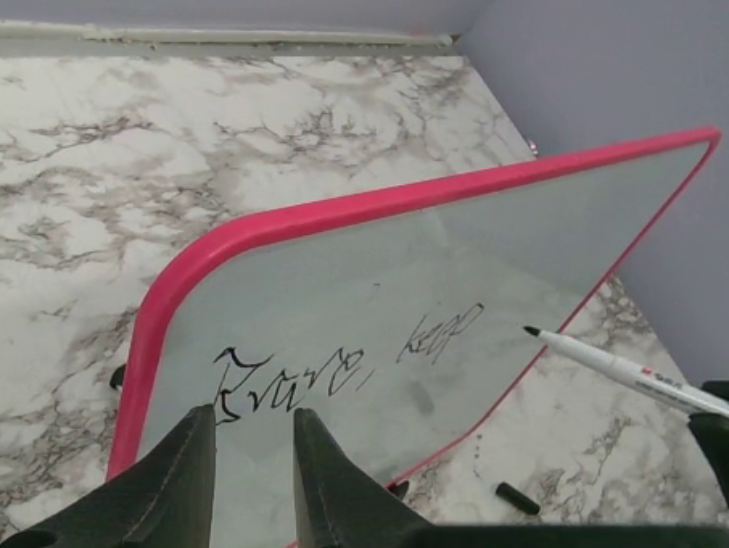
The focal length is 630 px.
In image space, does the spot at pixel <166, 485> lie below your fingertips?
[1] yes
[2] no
1
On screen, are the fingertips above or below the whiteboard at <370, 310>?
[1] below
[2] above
1
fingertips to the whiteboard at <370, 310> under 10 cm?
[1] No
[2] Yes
2
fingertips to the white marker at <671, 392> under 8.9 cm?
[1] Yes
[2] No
2
